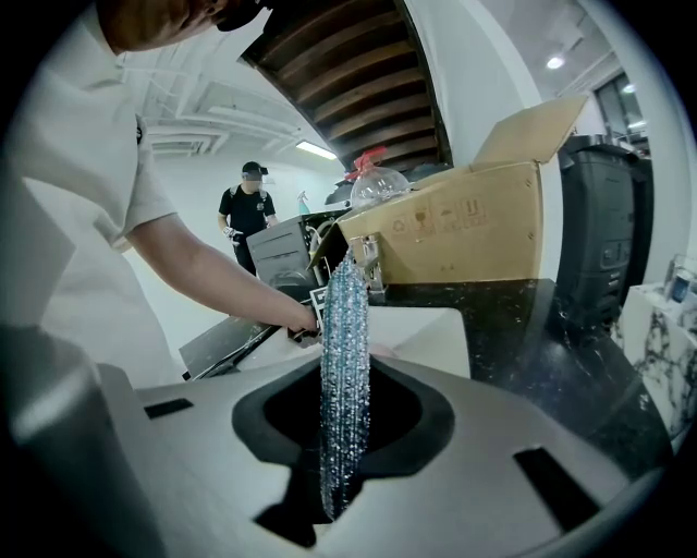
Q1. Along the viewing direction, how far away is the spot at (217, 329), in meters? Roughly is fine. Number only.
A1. 0.45

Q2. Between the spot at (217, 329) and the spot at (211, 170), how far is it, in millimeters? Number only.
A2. 2443

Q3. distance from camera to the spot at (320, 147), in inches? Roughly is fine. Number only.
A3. 104

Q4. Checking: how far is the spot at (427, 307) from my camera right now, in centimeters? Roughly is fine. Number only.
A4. 37

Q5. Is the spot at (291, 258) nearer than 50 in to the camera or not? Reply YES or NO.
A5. YES

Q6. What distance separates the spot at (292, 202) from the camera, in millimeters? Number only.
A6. 2862

